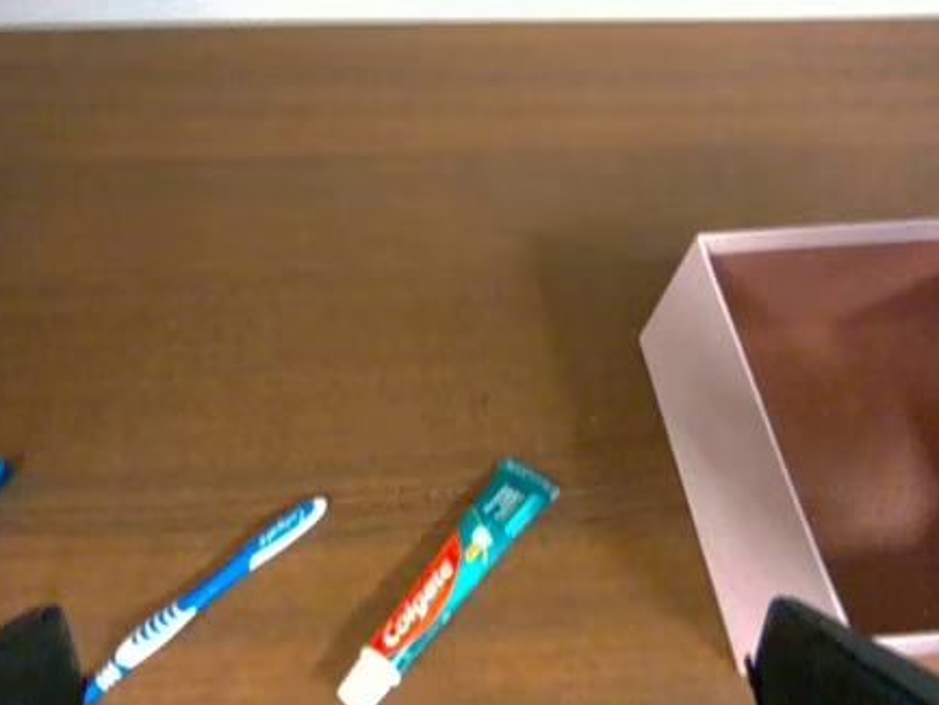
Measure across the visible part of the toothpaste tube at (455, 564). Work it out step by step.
Actual size ≈ 14.4 cm
Edges: (341, 699), (534, 473)
Size in pixels = √((534 − 341)² + (699 − 473)²) = 297 px
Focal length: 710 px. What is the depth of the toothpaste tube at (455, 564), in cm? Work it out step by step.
Distance = focal length × actual size ÷ size in pixels = 710 × 14.4 ÷ 297 = 34.4 cm
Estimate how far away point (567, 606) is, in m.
0.344
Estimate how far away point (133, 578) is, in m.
0.342
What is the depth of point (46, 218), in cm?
44.7
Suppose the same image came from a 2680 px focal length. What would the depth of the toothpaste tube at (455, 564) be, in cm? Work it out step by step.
Distance = focal length × actual size ÷ size in pixels = 2680 × 14.4 ÷ 297 = 129.9 cm
